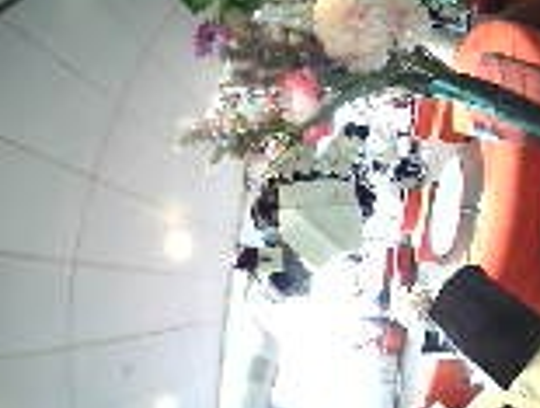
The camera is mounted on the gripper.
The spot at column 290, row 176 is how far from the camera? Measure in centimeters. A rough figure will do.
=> 34 centimeters.
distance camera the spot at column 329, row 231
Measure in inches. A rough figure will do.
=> 12 inches.
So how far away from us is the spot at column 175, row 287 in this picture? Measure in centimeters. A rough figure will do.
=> 247 centimeters.
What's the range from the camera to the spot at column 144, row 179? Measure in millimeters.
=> 2167 millimeters.
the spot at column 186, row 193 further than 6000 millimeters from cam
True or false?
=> False.
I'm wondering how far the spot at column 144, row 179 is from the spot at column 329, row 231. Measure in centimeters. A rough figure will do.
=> 218 centimeters.
